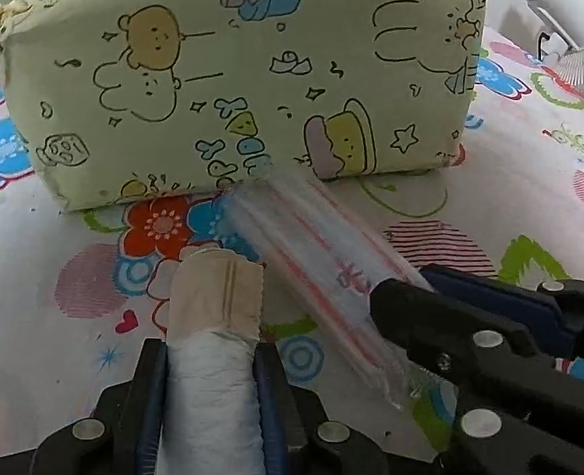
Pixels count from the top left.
Which has the larger distance to the camera, the point at (305, 91) or the point at (493, 357)?
[a] the point at (305, 91)
[b] the point at (493, 357)
=> a
Distance from camera: which is greater, the point at (328, 106) or the point at (400, 156)?
[a] the point at (400, 156)
[b] the point at (328, 106)
=> a
For this image, determine the depth of the point at (306, 236).
[a] 6 inches
[b] 11 inches
[c] 3 inches
=> a
Is the point at (6, 203) farther from the camera than the point at (396, 43), or is it the other way around?
[a] the point at (6, 203)
[b] the point at (396, 43)
=> a
Between the point at (396, 43) and the point at (400, 156), how far is it (inches)?
=> 2 inches.
